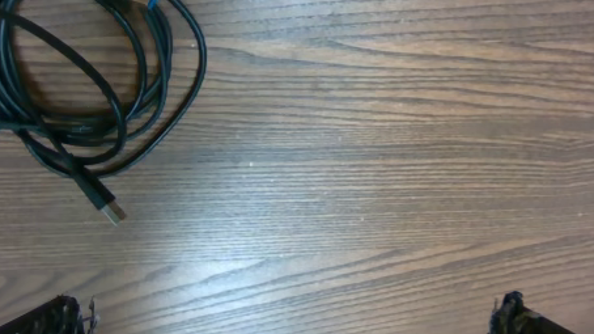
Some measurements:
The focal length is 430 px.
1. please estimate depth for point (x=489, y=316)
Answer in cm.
It's roughly 39.5 centimetres from the lens.
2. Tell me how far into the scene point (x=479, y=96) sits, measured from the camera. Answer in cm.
About 30.8 centimetres from the camera.
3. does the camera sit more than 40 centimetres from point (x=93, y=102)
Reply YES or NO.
NO
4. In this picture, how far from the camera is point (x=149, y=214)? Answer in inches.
Around 11.8 inches.
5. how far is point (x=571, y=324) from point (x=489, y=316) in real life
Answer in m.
Best guess: 0.095 metres.
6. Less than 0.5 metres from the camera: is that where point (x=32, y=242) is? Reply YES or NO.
YES
